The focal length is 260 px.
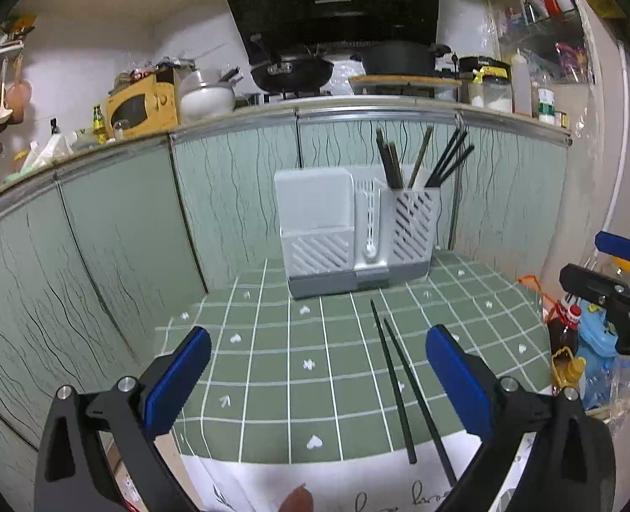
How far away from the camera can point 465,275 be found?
1.389 ft

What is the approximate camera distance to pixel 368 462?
18.1 centimetres

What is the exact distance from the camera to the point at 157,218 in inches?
28.44

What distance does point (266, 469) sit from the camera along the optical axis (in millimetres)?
178

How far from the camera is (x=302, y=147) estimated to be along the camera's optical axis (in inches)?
26.90

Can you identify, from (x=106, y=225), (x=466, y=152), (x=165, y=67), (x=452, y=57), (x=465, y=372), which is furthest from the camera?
(x=452, y=57)

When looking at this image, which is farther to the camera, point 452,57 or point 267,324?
point 452,57

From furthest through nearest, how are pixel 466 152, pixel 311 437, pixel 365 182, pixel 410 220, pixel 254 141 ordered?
pixel 254 141 → pixel 365 182 → pixel 410 220 → pixel 466 152 → pixel 311 437

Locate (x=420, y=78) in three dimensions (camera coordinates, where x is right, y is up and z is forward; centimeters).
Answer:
(34.4, 58.4, 65.5)

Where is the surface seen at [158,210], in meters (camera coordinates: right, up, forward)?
(-0.508, 0.150, 0.729)

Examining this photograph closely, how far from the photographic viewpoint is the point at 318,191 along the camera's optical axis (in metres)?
0.352

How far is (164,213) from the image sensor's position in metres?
0.758

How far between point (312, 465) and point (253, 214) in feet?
2.403

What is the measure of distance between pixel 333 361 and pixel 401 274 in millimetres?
190

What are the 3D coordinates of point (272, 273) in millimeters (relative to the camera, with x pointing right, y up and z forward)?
(-80, -32, 480)

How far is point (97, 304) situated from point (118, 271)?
11.5 cm

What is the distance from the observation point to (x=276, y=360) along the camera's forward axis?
300mm

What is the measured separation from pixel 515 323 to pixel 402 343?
0.193 m

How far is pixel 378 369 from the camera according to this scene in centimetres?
27.6

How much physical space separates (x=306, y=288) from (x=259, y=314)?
82 mm

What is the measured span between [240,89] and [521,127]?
126.3 centimetres

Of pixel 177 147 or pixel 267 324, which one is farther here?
pixel 177 147

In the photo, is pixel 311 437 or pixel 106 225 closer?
pixel 311 437
